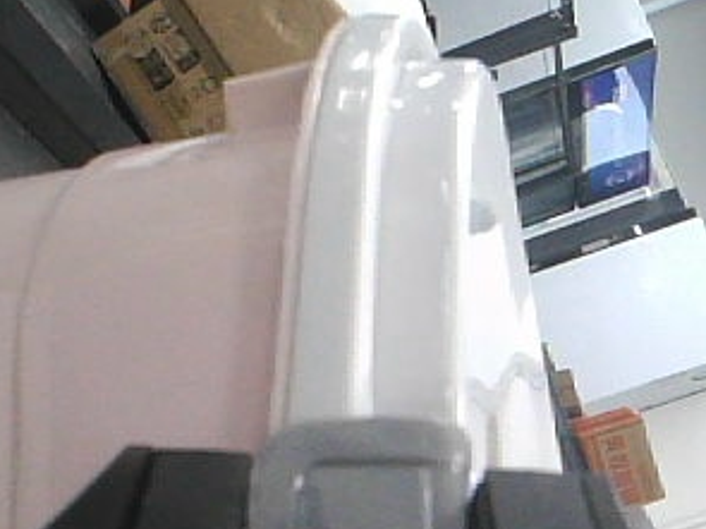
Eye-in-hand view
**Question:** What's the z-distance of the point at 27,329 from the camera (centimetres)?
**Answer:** 15.7 centimetres

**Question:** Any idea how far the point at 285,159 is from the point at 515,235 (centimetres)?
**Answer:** 4.6 centimetres

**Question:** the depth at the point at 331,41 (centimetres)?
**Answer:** 15.6 centimetres

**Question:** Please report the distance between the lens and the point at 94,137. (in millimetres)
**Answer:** 1104 millimetres

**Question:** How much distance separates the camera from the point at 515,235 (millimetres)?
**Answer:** 187 millimetres

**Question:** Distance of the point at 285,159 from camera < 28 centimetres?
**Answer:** Yes

